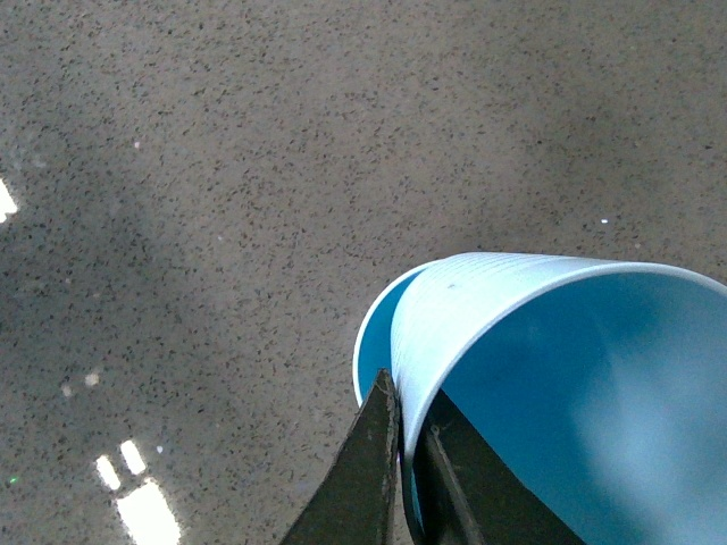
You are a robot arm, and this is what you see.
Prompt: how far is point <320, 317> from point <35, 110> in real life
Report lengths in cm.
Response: around 18.3 cm

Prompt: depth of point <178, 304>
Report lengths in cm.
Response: around 22.8 cm

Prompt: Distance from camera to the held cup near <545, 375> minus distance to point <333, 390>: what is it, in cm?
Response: around -7.4 cm

